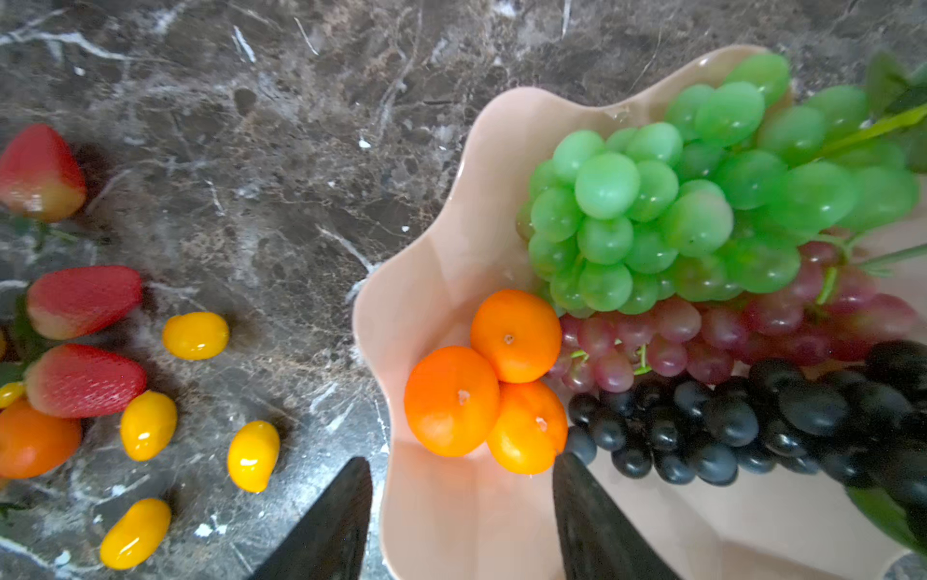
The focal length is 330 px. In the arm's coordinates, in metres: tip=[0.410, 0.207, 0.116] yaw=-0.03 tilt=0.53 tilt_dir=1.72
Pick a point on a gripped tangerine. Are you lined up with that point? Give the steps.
Gripped tangerine: pixel (452, 387)
Going straight down, the gripper lands at: (469, 423)
Offset right in the picture ≈ -0.007 m
Offset up in the picture ≈ 0.014 m
Picture right, in the arm's axes = (cos(yaw), sin(yaw)) = (cos(-0.03), sin(-0.03)) = (1.000, -0.030)
Picture up, in the arm's axes = (-sin(yaw), cos(yaw)) = (0.030, 1.000)
Move = offset right · picture right + offset up · picture up = -0.007 · (1.000, -0.030) + 0.014 · (0.030, 1.000) = (-0.007, 0.014) m
Goal = tip + move = (0.410, 0.207) + (-0.007, 0.014) = (0.403, 0.221) m
Length of the move = √((-0.007)² + 0.014²) = 0.016 m
Lined up (within 0.02 m)? 0.016 < 0.02, so yes
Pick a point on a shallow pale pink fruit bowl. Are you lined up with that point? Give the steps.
Shallow pale pink fruit bowl: pixel (468, 522)
Going straight down, the gripper lands at: (469, 423)
Offset right in the picture ≈ -0.003 m
Offset up in the picture ≈ -0.049 m
Picture right, in the arm's axes = (cos(yaw), sin(yaw)) = (cos(-0.03), sin(-0.03)) = (1.000, -0.030)
Picture up, in the arm's axes = (-sin(yaw), cos(yaw)) = (0.030, 1.000)
Move = offset right · picture right + offset up · picture up = -0.003 · (1.000, -0.030) + (-0.049) · (0.030, 1.000) = (-0.004, -0.049) m
Goal = tip + move = (0.410, 0.207) + (-0.004, -0.049) = (0.406, 0.158) m
Length of the move = √((-0.004)² + (-0.049)²) = 0.049 m
Lined up (within 0.02 m)? 0.049 ≥ 0.02, so no
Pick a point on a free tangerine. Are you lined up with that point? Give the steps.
Free tangerine: pixel (526, 440)
Going straight down, the gripper lands at: (469, 423)
Offset right in the picture ≈ 0.024 m
Offset up in the picture ≈ -0.012 m
Picture right, in the arm's axes = (cos(yaw), sin(yaw)) = (cos(-0.03), sin(-0.03)) = (1.000, -0.030)
Picture up, in the arm's axes = (-sin(yaw), cos(yaw)) = (0.030, 1.000)
Move = offset right · picture right + offset up · picture up = 0.024 · (1.000, -0.030) + (-0.012) · (0.030, 1.000) = (0.024, -0.013) m
Goal = tip + move = (0.410, 0.207) + (0.024, -0.013) = (0.434, 0.194) m
Length of the move = √(0.024² + (-0.013)²) = 0.027 m
Lined up (within 0.02 m)? 0.027 ≥ 0.02, so no
